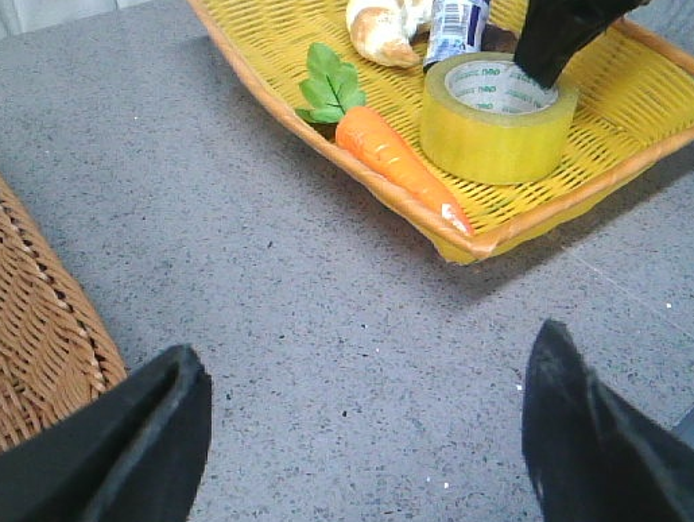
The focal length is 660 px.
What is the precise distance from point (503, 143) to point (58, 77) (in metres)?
0.390

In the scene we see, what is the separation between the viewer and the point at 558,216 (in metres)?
0.382

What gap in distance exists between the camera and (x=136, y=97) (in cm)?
56.3

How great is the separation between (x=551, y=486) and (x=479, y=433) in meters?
0.244

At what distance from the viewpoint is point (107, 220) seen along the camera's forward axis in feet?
1.489

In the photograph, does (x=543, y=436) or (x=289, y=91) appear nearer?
(x=543, y=436)

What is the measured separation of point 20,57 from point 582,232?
50.8 cm

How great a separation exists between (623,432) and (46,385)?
11.89 inches

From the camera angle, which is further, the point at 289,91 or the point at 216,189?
the point at 289,91

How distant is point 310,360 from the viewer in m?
0.370

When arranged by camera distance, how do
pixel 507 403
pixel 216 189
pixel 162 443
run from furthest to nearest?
pixel 216 189 → pixel 507 403 → pixel 162 443

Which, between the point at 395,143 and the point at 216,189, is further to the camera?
the point at 216,189

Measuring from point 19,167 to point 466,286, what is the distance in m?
0.334

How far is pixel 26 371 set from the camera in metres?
0.340

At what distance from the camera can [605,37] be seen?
532 mm

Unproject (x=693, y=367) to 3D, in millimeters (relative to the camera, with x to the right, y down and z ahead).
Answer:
(194, 60, 365)

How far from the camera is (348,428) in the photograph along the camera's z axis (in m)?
0.340

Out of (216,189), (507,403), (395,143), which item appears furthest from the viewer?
(216,189)

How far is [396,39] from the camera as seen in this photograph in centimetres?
55.2

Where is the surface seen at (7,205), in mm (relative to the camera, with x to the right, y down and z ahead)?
(-177, -29, 358)

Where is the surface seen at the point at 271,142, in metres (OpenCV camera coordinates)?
(-0.059, -0.092, 0.517)

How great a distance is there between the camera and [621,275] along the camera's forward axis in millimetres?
415

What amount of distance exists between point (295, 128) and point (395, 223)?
9.2 centimetres
